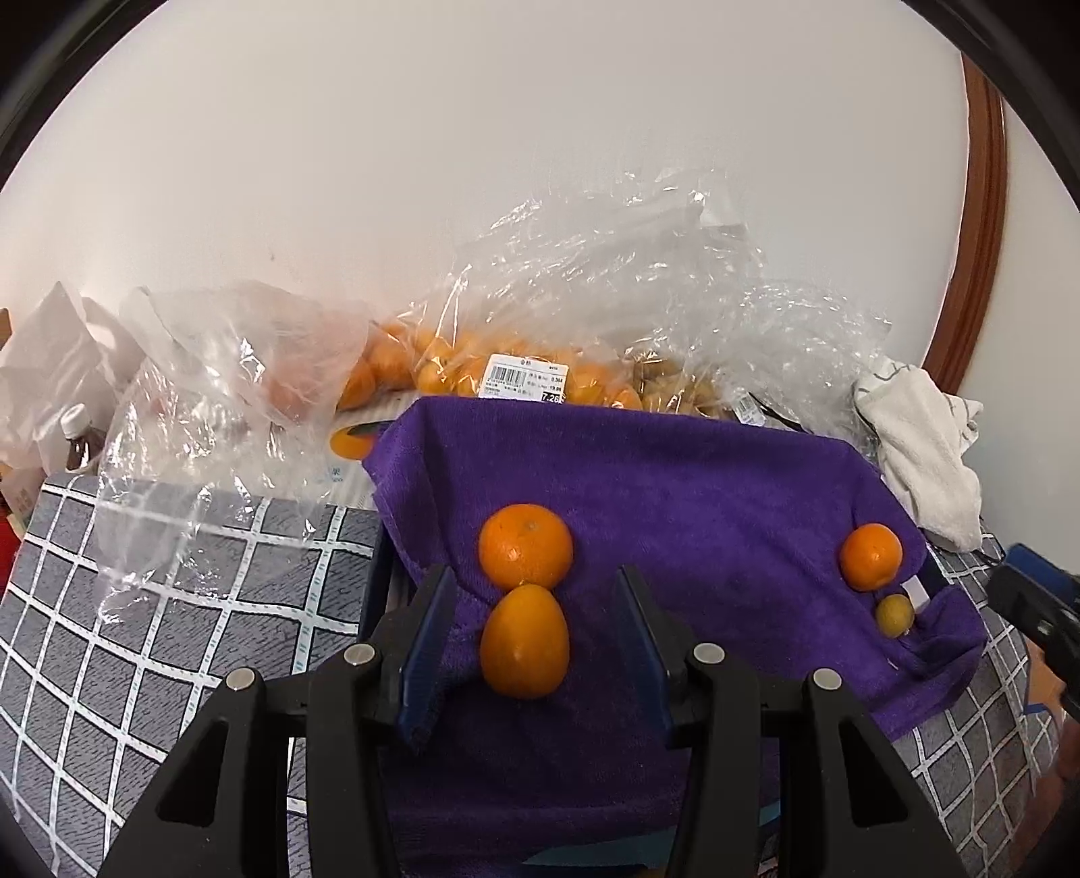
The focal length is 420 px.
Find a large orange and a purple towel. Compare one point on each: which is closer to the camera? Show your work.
Large orange: pixel (526, 544), depth ≈ 16.1 cm
Purple towel: pixel (733, 519), depth ≈ 22.7 cm
Comparison: 16.1 < 22.7
Answer: large orange
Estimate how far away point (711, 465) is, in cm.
25.3
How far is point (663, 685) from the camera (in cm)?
6.9
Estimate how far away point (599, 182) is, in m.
0.29
